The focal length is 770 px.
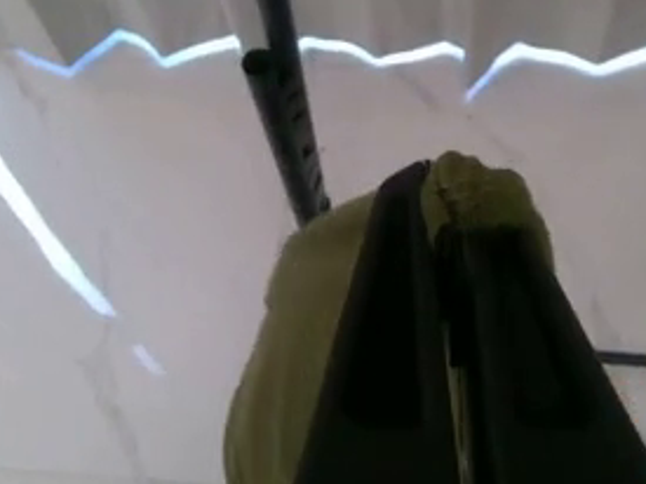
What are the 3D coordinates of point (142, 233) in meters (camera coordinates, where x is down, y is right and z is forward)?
(-0.015, -0.311, 1.350)

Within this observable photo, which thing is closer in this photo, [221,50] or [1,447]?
[1,447]

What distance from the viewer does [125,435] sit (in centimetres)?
118.9

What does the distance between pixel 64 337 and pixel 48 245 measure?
0.180 m

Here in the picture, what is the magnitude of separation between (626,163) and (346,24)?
56.7cm

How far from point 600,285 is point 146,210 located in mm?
785

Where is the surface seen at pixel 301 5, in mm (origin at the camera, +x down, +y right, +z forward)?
(-437, -36, 1400)

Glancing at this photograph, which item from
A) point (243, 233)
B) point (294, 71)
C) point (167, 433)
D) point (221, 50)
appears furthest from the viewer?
point (221, 50)

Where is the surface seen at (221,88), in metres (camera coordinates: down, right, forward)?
(-0.298, -0.192, 1.479)

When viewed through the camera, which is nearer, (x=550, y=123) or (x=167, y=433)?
(x=167, y=433)

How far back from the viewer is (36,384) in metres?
1.249

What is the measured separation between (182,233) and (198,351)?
0.219m

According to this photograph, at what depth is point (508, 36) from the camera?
53.45 inches

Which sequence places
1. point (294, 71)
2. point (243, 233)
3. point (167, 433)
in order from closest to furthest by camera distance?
point (294, 71), point (167, 433), point (243, 233)

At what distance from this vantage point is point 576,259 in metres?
1.232

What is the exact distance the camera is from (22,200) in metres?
1.410

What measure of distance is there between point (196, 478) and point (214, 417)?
92 mm

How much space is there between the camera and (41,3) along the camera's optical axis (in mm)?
1414

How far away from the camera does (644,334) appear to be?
3.808 feet

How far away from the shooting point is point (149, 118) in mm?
1464

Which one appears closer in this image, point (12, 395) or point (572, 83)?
point (12, 395)

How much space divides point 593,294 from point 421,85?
508mm

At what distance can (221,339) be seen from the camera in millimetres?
1242
